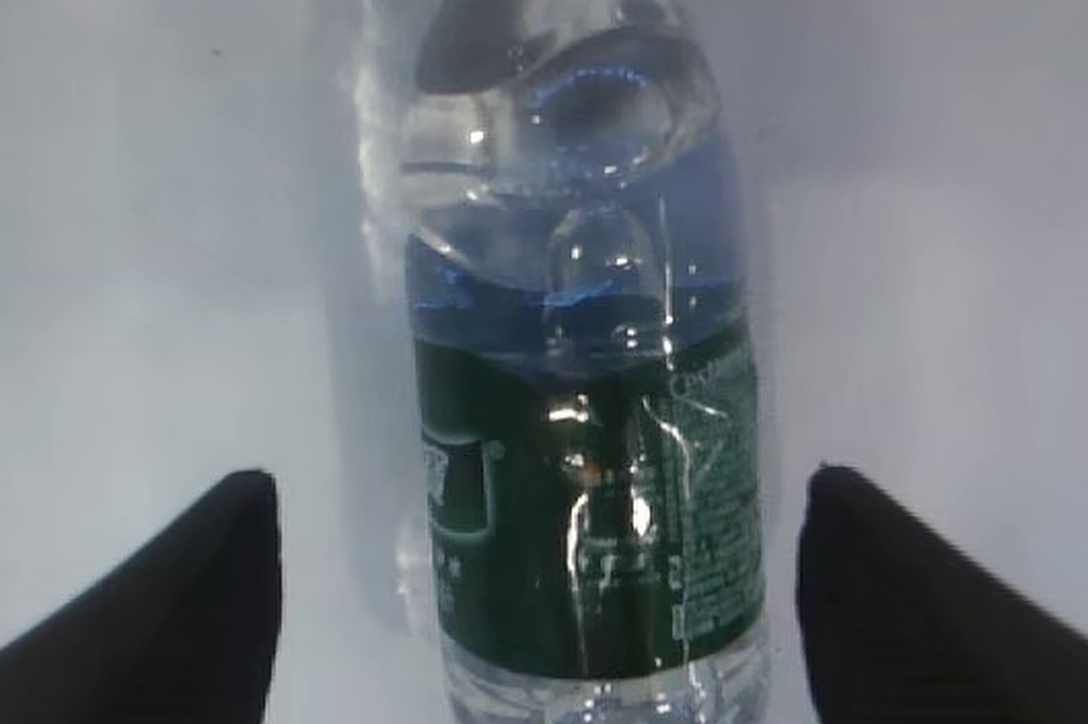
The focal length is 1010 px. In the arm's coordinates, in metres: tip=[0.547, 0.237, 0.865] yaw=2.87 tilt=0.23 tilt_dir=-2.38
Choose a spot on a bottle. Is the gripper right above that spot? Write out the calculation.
Bottle: at (574, 276)
Where the gripper would land: (506, 432)
Error right in the picture ≈ 0.011 m
Error up in the picture ≈ 0.025 m
Picture right, in the arm's axes = (cos(yaw), sin(yaw)) = (cos(2.87), sin(2.87)) = (-0.963, 0.268)
Picture up, in the arm's axes = (-sin(yaw), cos(yaw)) = (-0.268, -0.963)
Move = error right * picture right + error up * picture up = 0.011 * (-0.963, 0.268) + 0.025 * (-0.268, -0.963) = (-0.017, -0.021) m
Goal = tip + move = (0.547, 0.237) + (-0.017, -0.021) = (0.530, 0.216) m
Distance to move = sqrt((-0.017)^2 + (-0.021)^2) = 0.027 m
Lined up (within 0.02 m)? 0.027 >= 0.02, so no
